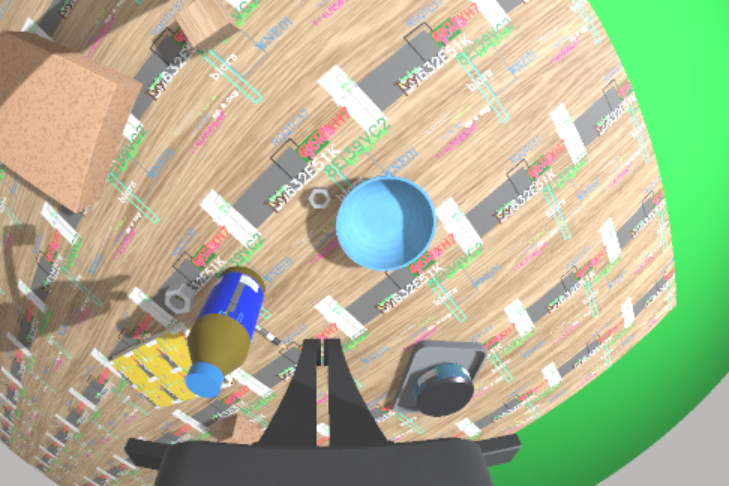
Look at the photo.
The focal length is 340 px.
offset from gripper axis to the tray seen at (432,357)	right: 15.3 cm, down: 20.6 cm
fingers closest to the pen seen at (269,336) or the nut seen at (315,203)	the nut
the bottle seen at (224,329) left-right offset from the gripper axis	left: 8.2 cm
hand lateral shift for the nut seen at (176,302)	left: 17.6 cm
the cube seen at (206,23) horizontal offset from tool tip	left: 9.5 cm
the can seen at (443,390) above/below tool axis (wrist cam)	down: 23.6 cm
